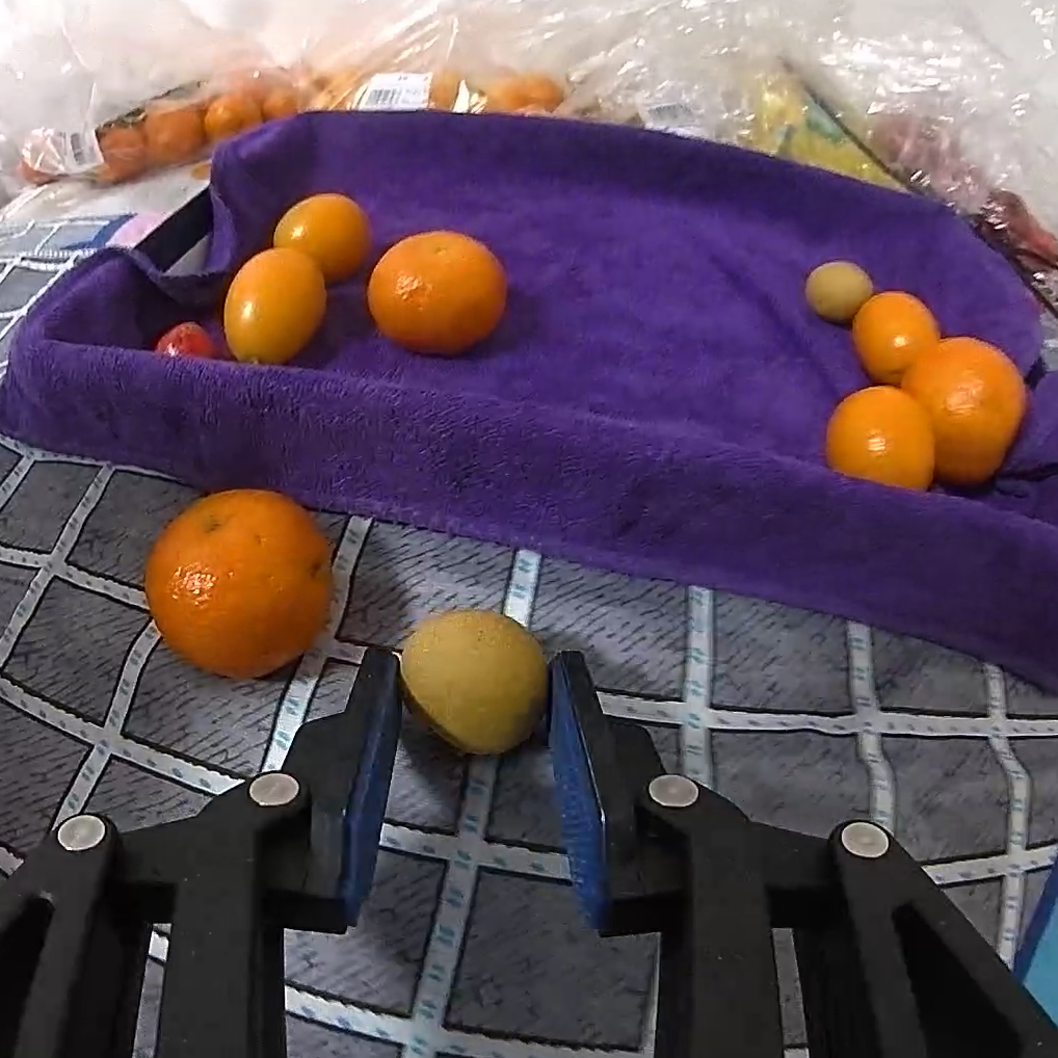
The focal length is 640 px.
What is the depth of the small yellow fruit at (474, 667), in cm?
12.0
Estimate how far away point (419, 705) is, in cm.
11.3
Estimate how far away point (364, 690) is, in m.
0.104
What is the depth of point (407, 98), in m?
0.304
